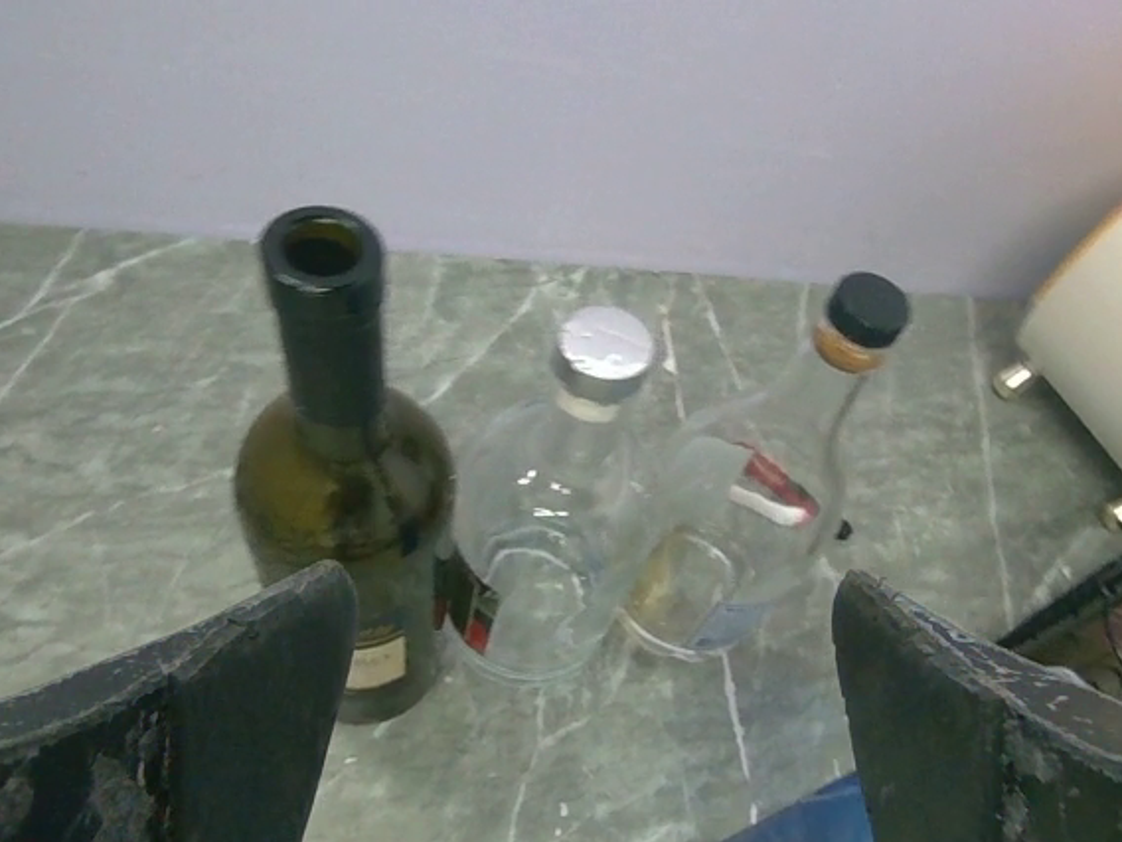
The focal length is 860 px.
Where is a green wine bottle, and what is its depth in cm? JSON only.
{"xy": [346, 465], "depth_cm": 26.7}
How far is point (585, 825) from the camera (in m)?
0.427
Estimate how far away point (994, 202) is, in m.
0.633
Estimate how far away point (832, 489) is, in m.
0.377
